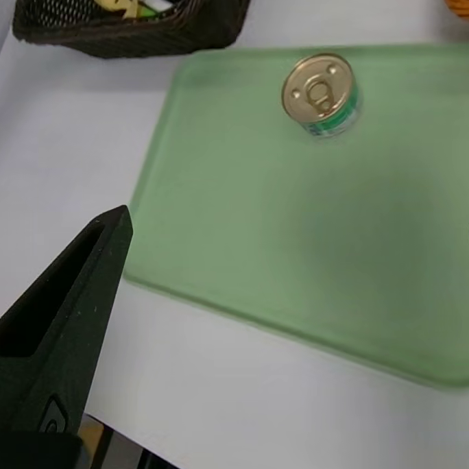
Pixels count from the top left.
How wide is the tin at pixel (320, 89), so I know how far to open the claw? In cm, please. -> Roughly 6.3 centimeters.
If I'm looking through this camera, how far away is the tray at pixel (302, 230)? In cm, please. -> Roughly 39.9 centimeters.
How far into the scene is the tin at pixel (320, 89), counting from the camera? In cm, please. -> Roughly 37.8 centimeters.
